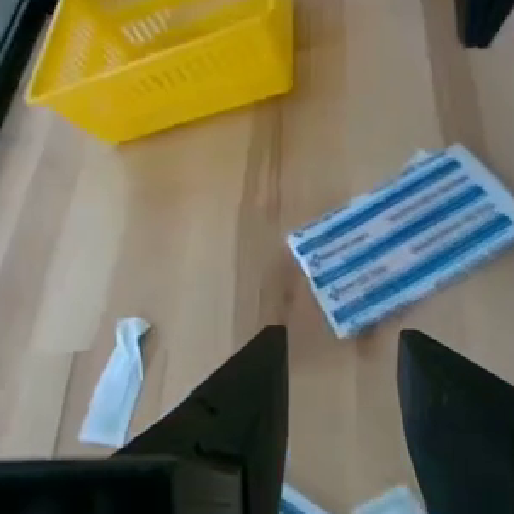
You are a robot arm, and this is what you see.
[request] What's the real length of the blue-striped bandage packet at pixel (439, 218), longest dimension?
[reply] 89 mm
